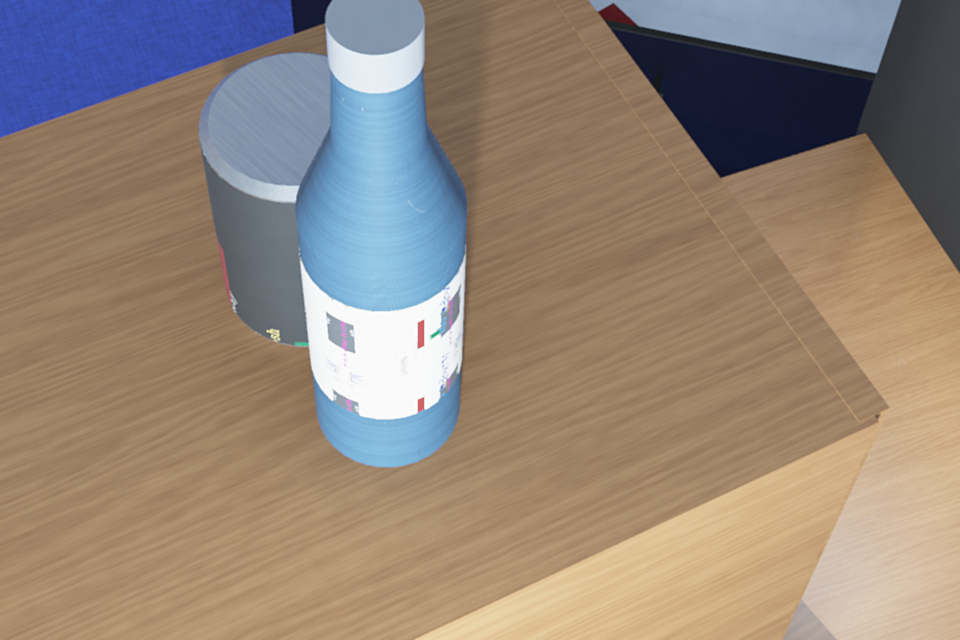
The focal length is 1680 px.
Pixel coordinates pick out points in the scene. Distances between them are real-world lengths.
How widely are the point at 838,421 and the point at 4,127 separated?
74.11 inches

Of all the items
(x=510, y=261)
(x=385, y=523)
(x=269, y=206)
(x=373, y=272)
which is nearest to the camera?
(x=373, y=272)

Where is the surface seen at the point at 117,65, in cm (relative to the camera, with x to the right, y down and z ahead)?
(-52.6, -36.9, 243.7)

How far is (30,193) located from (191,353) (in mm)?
116

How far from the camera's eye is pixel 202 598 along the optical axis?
65.1cm

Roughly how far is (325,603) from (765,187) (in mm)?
916

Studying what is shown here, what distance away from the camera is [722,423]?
2.299 feet

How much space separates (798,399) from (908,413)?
0.687 metres

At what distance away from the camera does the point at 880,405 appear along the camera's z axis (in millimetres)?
707

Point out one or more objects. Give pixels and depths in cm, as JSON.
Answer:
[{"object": "bottle", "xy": [382, 246], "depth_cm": 56.3}]

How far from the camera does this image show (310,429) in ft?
2.276

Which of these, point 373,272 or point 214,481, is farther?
point 214,481

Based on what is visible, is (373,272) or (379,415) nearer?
(373,272)

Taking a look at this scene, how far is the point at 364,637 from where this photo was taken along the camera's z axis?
64.4 cm

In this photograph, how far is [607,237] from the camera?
752mm

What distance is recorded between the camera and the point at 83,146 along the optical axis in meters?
0.771

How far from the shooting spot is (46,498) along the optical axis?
0.673m

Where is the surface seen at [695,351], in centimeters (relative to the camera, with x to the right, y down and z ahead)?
(9.2, 1.4, 72.0)
